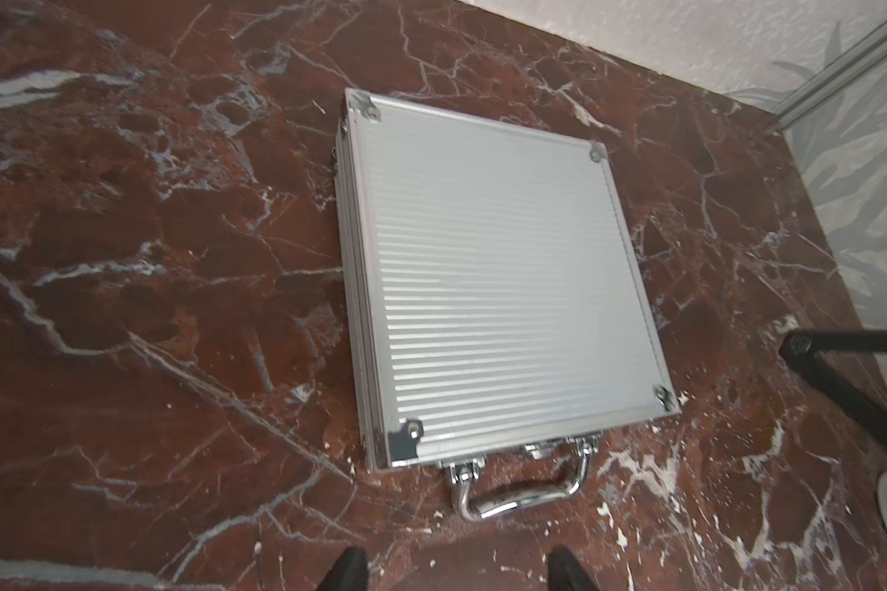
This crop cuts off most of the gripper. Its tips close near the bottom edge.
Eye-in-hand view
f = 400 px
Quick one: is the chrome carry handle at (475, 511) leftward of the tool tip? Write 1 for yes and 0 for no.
0
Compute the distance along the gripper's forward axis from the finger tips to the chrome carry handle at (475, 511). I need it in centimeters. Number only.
11.7
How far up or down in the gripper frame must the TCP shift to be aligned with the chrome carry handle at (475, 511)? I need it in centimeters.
down 11.5
